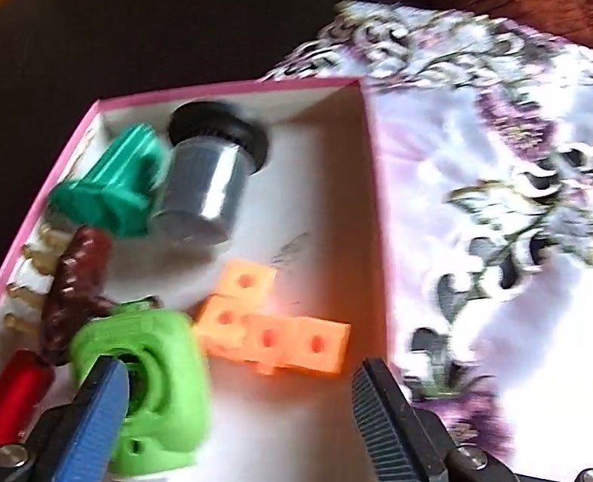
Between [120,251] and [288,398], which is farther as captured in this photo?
[120,251]

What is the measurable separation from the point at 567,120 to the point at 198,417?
302 millimetres

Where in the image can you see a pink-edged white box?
(363, 199)

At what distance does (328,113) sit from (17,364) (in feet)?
0.751

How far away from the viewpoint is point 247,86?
11.22 inches

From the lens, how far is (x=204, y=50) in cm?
38.1

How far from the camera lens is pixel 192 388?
0.159 metres

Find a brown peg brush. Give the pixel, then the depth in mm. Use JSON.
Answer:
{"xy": [73, 289], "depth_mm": 168}

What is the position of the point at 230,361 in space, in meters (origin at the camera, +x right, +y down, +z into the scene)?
(-0.028, 0.053, 0.196)

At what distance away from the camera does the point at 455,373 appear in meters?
0.192

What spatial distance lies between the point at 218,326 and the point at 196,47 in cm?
30.0

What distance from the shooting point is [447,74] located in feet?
1.042

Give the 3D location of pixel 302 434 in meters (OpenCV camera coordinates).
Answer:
(0.004, 0.077, 0.174)

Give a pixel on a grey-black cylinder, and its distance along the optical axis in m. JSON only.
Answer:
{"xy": [205, 184], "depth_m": 0.213}

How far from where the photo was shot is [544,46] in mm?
321

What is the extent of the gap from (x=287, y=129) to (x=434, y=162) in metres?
0.095

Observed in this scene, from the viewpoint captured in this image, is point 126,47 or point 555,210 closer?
point 555,210

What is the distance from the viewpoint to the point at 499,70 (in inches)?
12.47

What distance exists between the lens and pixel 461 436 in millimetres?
171

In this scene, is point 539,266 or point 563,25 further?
point 563,25

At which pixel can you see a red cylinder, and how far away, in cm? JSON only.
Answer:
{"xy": [9, 410], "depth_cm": 16.5}
